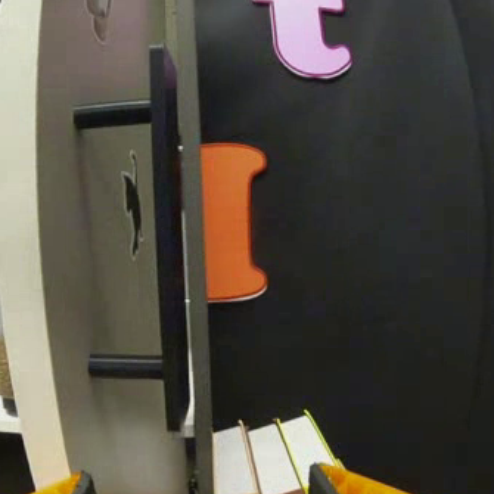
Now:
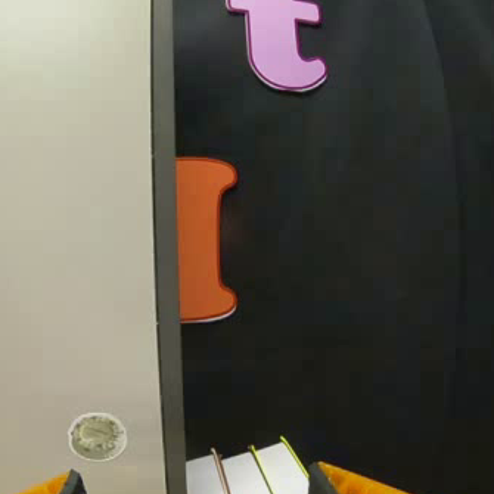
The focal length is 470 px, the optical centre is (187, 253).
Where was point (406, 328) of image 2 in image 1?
[431, 309]
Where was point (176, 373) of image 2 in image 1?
[203, 352]
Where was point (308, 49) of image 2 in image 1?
[333, 37]
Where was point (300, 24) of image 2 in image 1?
[323, 13]
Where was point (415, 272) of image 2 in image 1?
[439, 254]
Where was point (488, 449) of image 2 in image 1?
out of view
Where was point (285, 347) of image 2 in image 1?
[313, 326]
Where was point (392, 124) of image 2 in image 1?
[417, 110]
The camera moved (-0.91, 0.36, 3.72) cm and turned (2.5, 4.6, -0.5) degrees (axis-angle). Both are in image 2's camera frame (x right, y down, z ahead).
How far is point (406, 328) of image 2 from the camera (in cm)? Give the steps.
Same point in image 1: (431, 309)
Lens distortion: too large to triangulate
Depth by eye ≈ 81.1 cm
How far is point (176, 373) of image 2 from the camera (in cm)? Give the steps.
Same point in image 1: (203, 352)
Lens distortion: too large to triangulate
Depth by eye ≈ 34.1 cm
